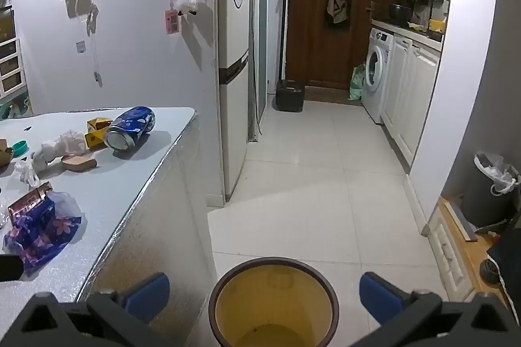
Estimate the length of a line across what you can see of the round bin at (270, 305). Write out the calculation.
True size ≈ 24.8 cm
Opposite edges: (208, 305), (338, 305)
Apparent size = 338 - 208 = 130 px
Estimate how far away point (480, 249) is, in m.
0.968
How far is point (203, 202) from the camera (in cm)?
72.4
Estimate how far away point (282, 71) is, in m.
2.855
